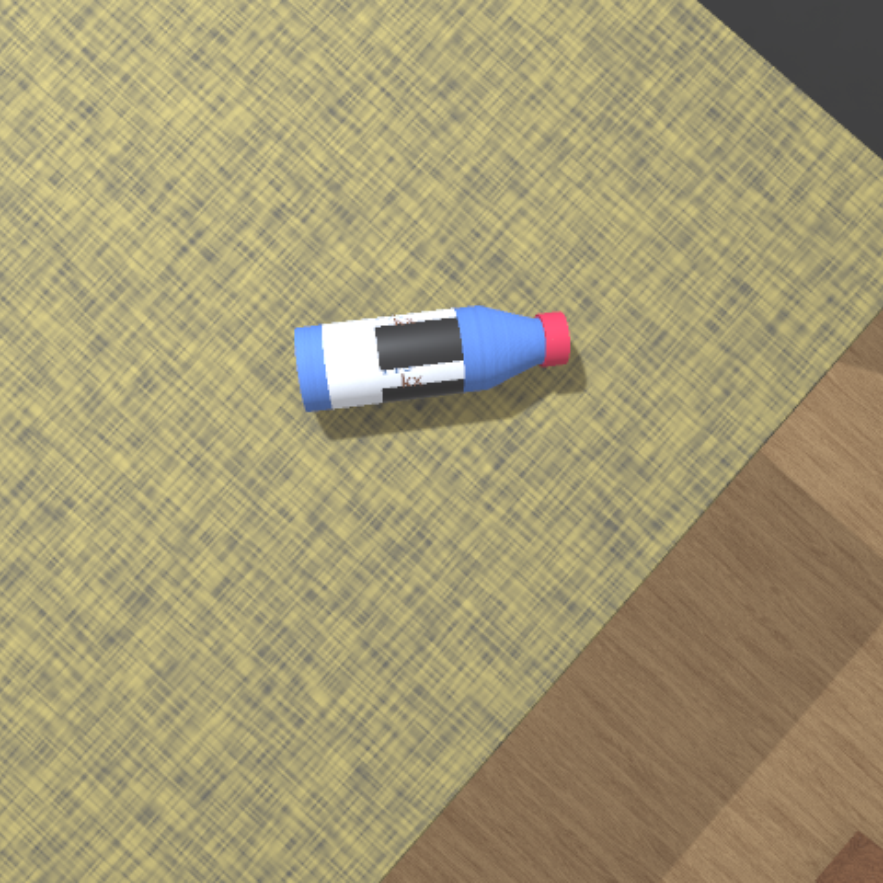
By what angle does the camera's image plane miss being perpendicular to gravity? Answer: 6 degrees
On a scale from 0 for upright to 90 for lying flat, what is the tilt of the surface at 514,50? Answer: 90 degrees
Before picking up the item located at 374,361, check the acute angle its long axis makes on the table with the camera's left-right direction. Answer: 7 degrees
